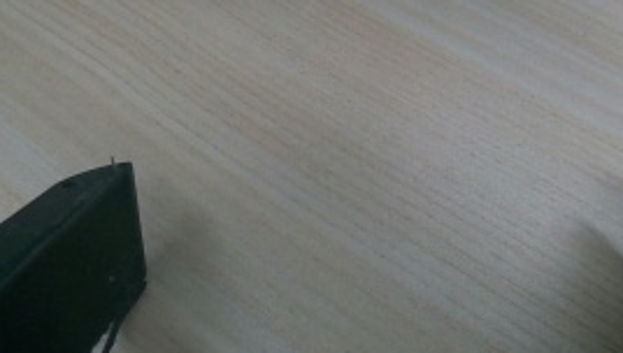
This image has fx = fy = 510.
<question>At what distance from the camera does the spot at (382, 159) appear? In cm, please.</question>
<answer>10.7 cm</answer>
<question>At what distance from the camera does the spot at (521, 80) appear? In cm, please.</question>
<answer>11.3 cm</answer>
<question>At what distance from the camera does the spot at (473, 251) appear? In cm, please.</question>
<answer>9.8 cm</answer>
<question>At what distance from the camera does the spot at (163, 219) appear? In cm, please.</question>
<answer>10.5 cm</answer>
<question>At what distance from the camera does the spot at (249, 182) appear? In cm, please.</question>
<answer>10.7 cm</answer>
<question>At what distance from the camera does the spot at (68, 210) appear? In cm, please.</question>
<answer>6.7 cm</answer>
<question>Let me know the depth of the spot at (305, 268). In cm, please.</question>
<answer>9.9 cm</answer>
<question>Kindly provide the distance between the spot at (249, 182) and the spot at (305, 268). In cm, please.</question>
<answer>2.2 cm</answer>
